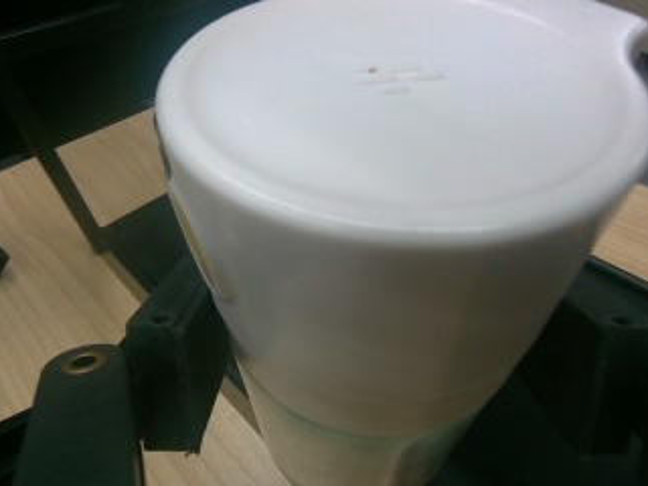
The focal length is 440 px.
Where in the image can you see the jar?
(395, 203)

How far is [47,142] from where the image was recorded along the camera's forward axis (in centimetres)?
23.6

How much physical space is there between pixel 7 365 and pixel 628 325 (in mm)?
264

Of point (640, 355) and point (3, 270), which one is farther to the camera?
point (3, 270)

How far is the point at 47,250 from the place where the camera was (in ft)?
0.93

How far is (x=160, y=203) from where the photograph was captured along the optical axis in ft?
0.97

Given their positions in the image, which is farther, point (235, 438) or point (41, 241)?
point (41, 241)

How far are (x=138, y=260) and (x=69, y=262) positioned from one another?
2.06 inches

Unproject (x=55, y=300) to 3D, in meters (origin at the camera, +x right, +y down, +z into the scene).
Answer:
(-0.154, 0.033, 0.252)

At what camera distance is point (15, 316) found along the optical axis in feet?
0.80

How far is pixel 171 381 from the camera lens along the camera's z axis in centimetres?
7.0

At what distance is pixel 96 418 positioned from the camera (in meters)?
0.05

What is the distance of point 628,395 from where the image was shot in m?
0.07

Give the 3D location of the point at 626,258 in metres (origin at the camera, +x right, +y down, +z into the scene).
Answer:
(0.177, 0.009, 0.254)

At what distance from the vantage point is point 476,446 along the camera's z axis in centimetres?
18.1

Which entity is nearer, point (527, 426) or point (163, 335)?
point (163, 335)

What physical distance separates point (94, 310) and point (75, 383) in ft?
0.69
